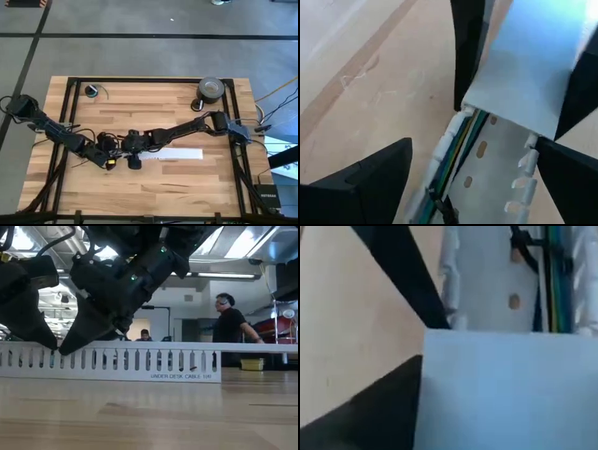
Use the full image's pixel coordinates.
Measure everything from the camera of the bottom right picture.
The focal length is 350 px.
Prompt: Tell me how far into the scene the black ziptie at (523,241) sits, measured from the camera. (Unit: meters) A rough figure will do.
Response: The estimated depth of the black ziptie at (523,241) from the camera is 0.15 meters.

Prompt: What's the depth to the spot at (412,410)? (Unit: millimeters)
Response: In camera coordinates, the spot at (412,410) has a depth of 84 millimeters.

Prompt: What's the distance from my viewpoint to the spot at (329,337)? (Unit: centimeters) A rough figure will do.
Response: In camera coordinates, the spot at (329,337) has a depth of 16 centimeters.

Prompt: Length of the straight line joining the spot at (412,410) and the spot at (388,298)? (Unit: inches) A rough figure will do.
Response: The real-world distance between the spot at (412,410) and the spot at (388,298) is approximately 3 inches.

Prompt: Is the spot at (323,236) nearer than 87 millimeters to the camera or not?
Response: No

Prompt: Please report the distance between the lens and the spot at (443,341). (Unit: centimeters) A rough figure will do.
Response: Relative to the camera, the spot at (443,341) sits at a depth of 9 centimeters.

